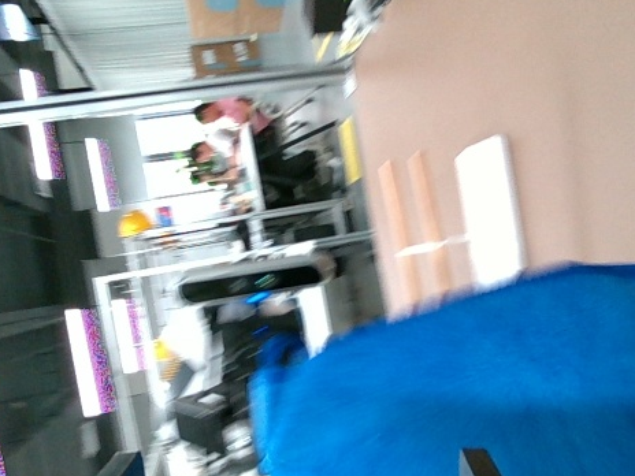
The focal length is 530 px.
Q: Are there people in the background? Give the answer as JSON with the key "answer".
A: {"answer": "yes"}
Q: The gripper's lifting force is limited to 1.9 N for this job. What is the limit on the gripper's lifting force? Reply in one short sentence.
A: The gripper's lifting force is limited to 1.9 N.
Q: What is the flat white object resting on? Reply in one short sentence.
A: The flat white object is resting on the tan tabletop.
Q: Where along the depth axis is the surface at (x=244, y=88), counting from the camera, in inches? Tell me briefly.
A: Estimated at 45.8 in.
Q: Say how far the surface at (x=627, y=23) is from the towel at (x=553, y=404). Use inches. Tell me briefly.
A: Estimated: 14.3 in.
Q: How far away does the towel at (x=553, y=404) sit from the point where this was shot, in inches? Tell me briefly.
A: Close to 8.2 in.
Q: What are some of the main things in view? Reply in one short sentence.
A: In view are a blue cloth, a tan tabletop, a flat white object, two pale strips, cardboard boxes, ceiling lights and people in the background.
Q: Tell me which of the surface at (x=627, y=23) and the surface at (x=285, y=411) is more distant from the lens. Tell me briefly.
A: That would be the surface at (x=627, y=23).
